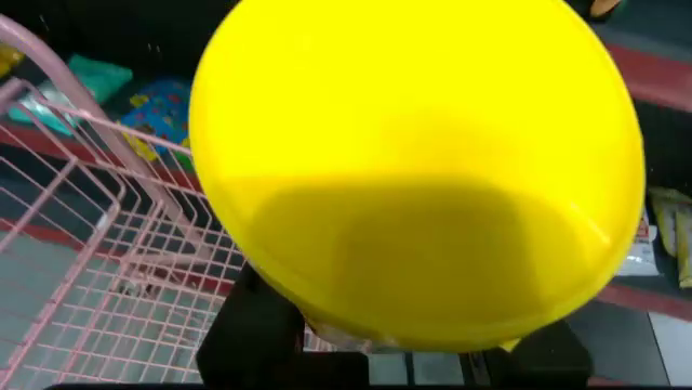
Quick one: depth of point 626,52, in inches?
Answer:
13.5 in
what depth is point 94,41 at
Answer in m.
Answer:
0.794 m
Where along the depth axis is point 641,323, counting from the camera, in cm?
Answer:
111.4 cm
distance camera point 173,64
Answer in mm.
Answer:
812 mm
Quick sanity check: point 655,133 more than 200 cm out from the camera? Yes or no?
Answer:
no
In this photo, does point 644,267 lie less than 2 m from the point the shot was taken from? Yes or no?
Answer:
yes
